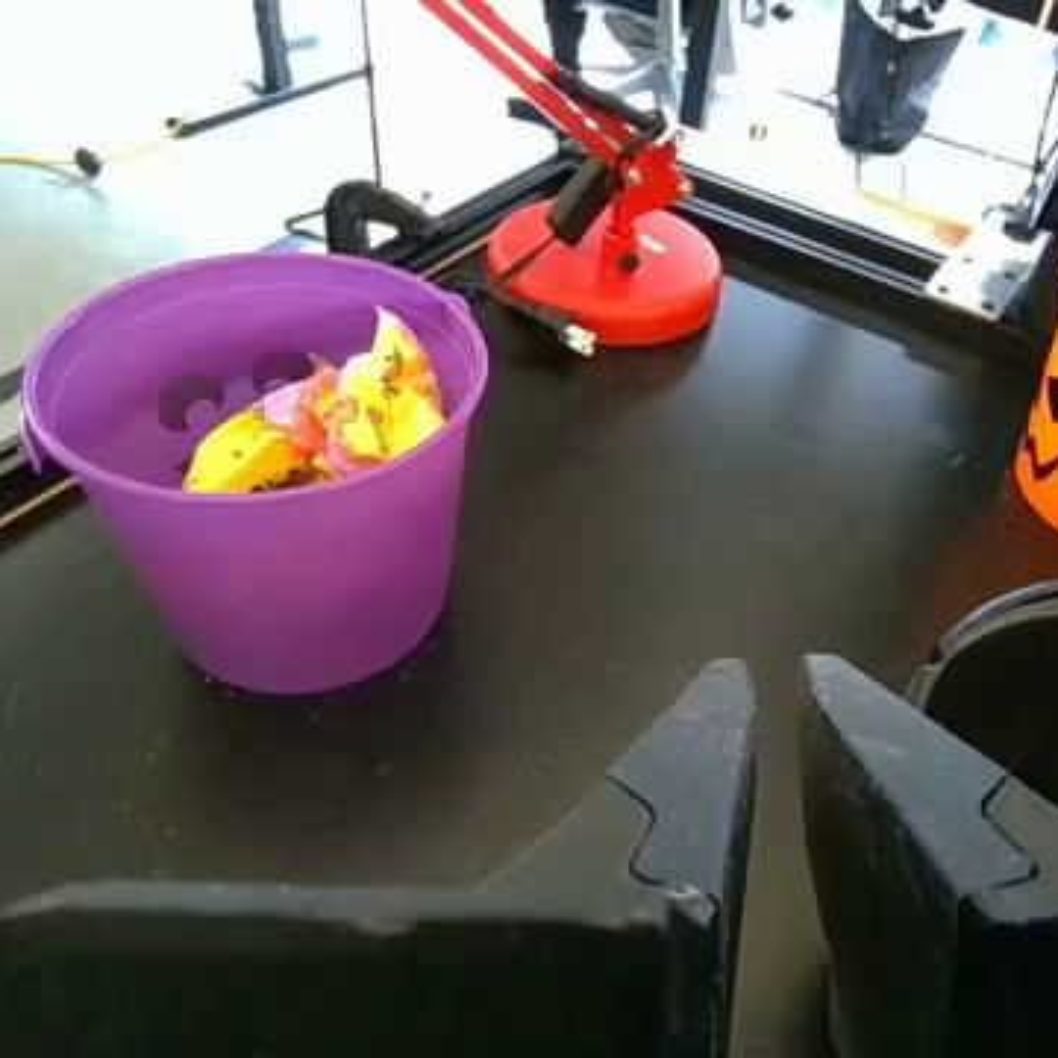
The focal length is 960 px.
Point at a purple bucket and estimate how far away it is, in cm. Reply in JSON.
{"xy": [271, 574], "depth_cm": 30.4}
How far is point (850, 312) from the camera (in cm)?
62.4
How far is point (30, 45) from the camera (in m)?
2.822
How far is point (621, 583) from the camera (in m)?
0.429
